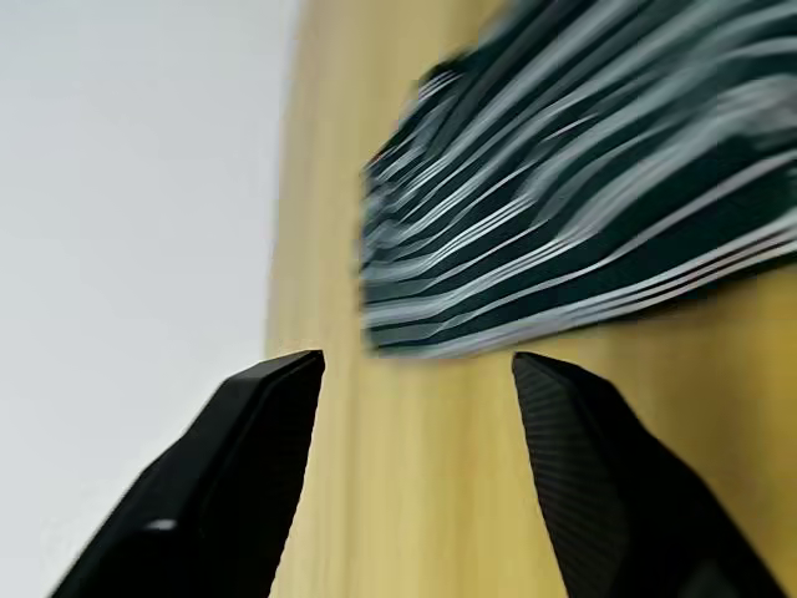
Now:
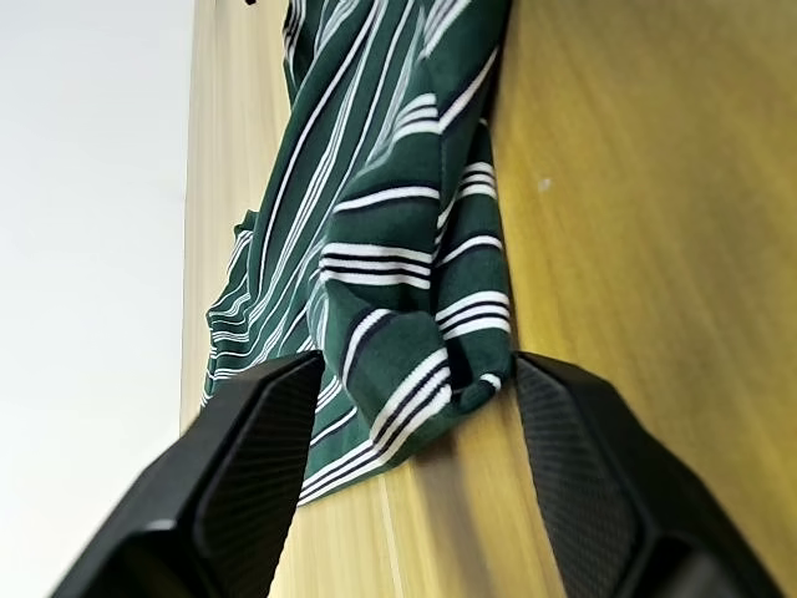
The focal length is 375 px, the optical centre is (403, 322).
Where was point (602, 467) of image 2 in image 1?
on the gripper
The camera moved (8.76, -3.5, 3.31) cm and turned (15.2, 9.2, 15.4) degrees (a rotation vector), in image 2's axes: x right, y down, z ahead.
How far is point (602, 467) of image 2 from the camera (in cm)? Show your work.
Match in image 1: it moves with the camera, so can't triangulate
Depth ≈ 5.7 cm
